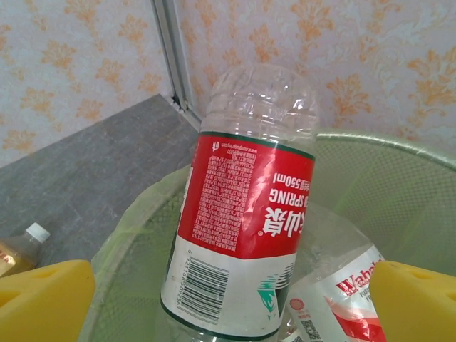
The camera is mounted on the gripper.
The red label at (246,199) is roughly 5.9 cm across.
As the crow flies, the white cap at (35,229) to the red label at (246,199) is 41.9 cm.
